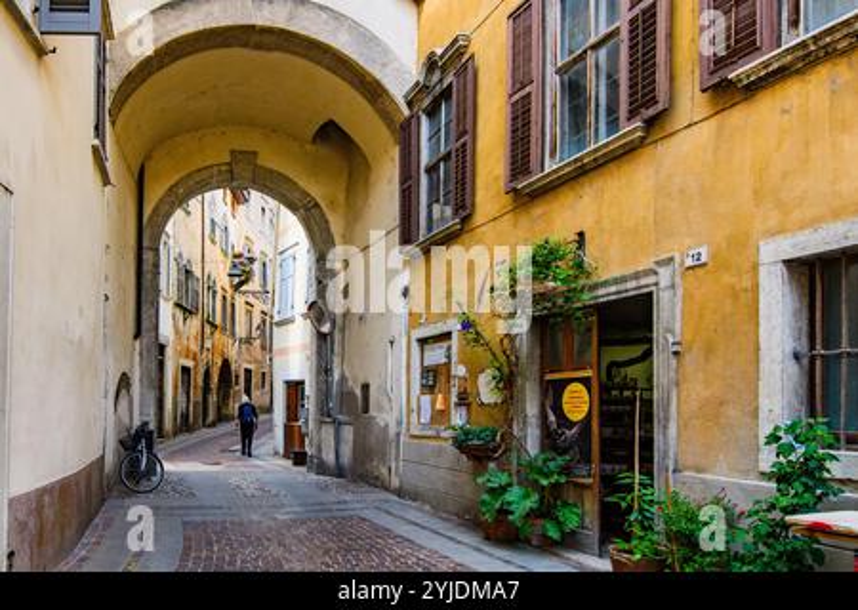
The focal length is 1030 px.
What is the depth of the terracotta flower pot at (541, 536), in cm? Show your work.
Edge pixels: (531, 518), (547, 549)
True size ~ 31.2 cm
Size in pixels = sqrt((547 - 531)**2 + (549 - 518)**2) = 35 px
Distance from the camera = focal length * true size / size in pixels = 1030 * 31.2 / 35 = 918.2 cm
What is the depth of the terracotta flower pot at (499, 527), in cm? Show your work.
Edge pixels: (481, 529), (517, 529)
True size ~ 33.3 cm
Size in pixels = 517 - 481 = 36 px
Distance from the camera = focal length * true size / size in pixels = 1030 * 33.3 / 36 = 952.8 cm
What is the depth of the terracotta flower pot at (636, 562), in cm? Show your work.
Edge pixels: (608, 555), (664, 568)
True size ~ 36.7 cm
Size in pixels = sqrt((664 - 608)**2 + (568 - 555)**2) = 57 px
Distance from the camera = focal length * true size / size in pixels = 1030 * 36.7 / 57 = 663.2 cm
